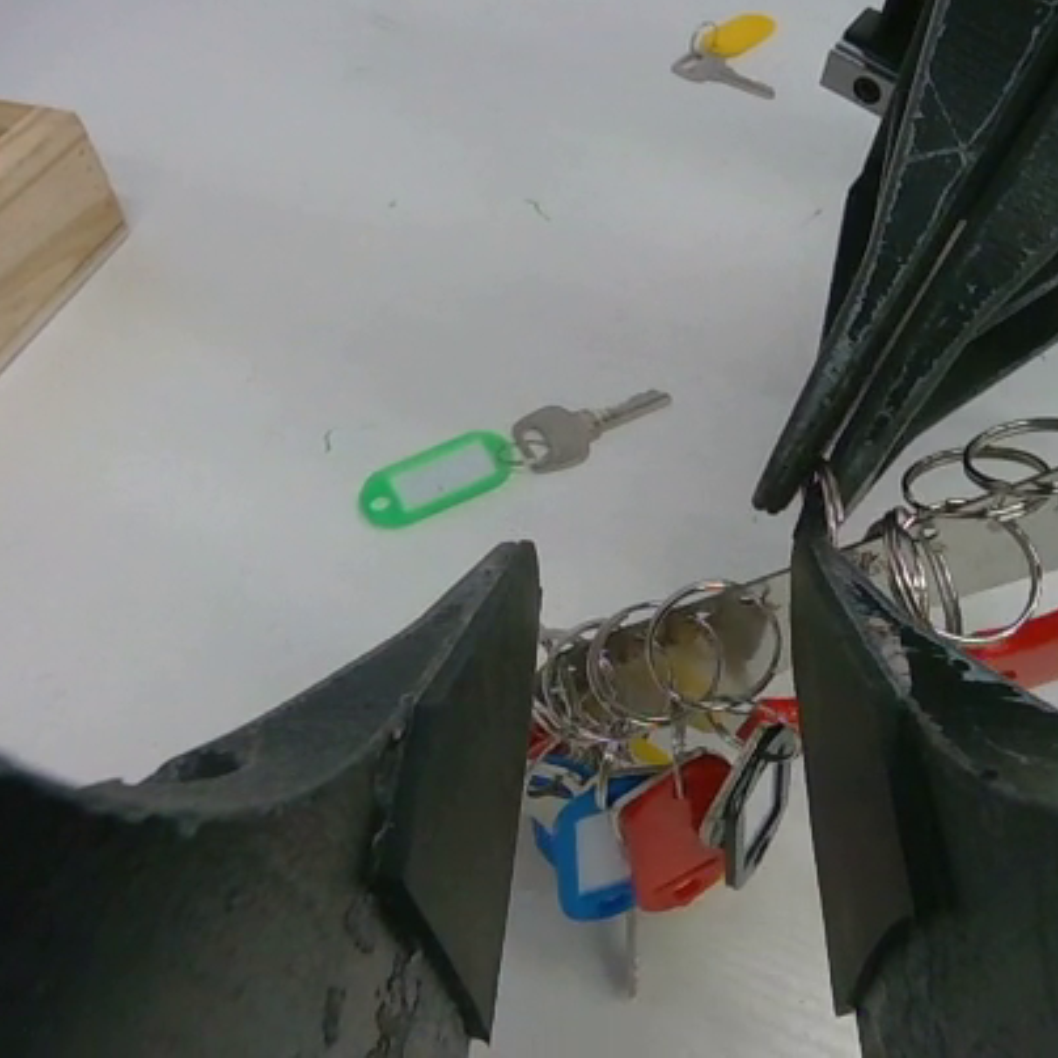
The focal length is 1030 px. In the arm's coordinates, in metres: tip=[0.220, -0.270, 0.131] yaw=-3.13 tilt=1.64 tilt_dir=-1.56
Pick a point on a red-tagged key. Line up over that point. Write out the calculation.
Red-tagged key: at (676, 868)
Going straight down, the gripper lands at: (663, 647)
Error right in the image ≈ 0.002 m
Error up in the image ≈ -0.022 m
Image right, in the arm's axes = (cos(yaw), sin(yaw)) = (cos(-3.13), sin(-3.13)) = (-1.000, -0.012)
Image up, in the arm's axes = (-sin(yaw), cos(yaw)) = (0.012, -1.000)
Move = error right × image right + error up × image up = 0.002 × (-1.000, -0.012) + (-0.022) × (0.012, -1.000) = (-0.002, 0.022) m
Target = tip + move = (0.220, -0.270) + (-0.002, 0.022) = (0.218, -0.248) m
Distance to move = √((-0.002)² + 0.022²) = 0.022 m
Lined up before the move (within 0.02 m)? 0.022 ≥ 0.02, so no
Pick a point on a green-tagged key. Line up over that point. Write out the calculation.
Green-tagged key: at (467, 467)
Going straight down, the gripper lands at: (663, 647)
Error right in the image ≈ -0.061 m
Error up in the image ≈ 0.122 m
Image right, in the arm's axes = (cos(yaw), sin(yaw)) = (cos(-3.13), sin(-3.13)) = (-1.000, -0.012)
Image up, in the arm's axes = (-sin(yaw), cos(yaw)) = (0.012, -1.000)
Move = error right × image right + error up × image up = -0.061 × (-1.000, -0.012) + 0.122 × (0.012, -1.000) = (0.062, -0.121) m
Target = tip + move = (0.220, -0.270) + (0.062, -0.121) = (0.282, -0.391) m
Distance to move = √(0.062² + (-0.121)²) = 0.136 m
Lined up before the move (within 0.02 m)? 0.136 ≥ 0.02, so no
